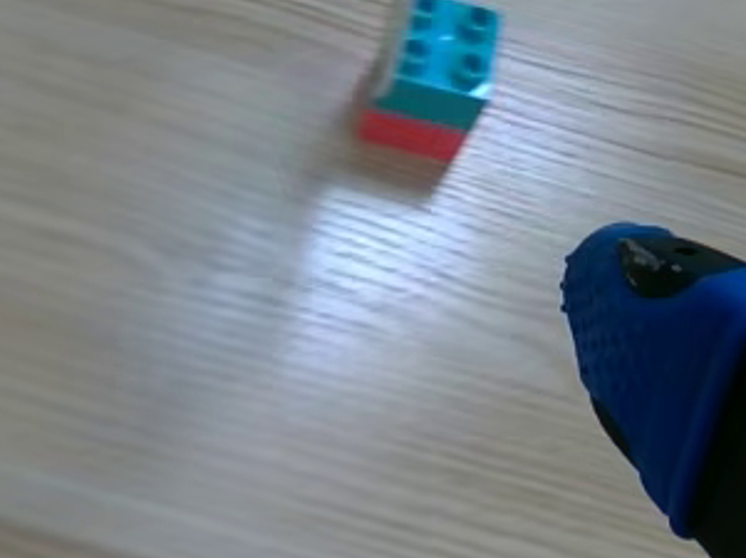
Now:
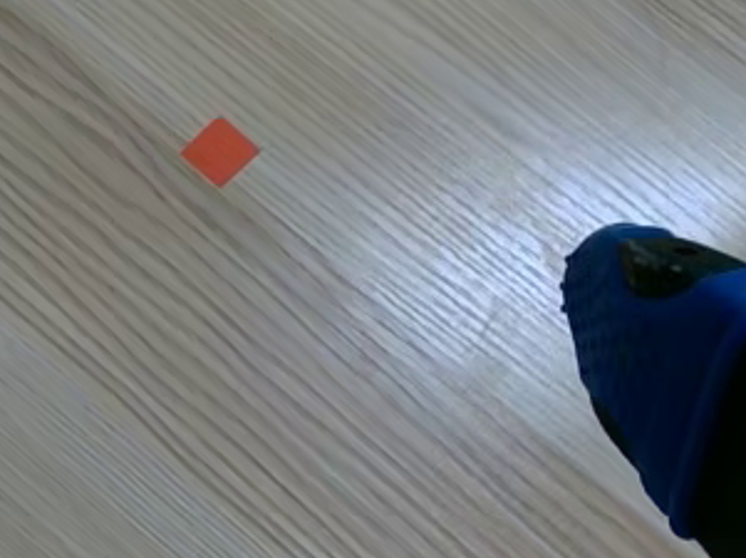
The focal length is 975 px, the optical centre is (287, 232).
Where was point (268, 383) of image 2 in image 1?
out of view
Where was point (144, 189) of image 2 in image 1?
out of view
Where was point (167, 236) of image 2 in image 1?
out of view
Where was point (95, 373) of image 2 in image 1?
out of view
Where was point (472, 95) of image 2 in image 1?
out of view
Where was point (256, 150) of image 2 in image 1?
out of view
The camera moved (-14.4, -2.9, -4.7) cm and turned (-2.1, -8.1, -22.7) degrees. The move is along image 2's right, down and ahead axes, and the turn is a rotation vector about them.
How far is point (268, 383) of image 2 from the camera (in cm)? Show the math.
Same point in image 1: out of view, so can't triangulate
Depth by eye ≈ 31.6 cm
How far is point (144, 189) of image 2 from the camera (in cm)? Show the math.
Same point in image 1: out of view, so can't triangulate
Depth by eye ≈ 32.9 cm
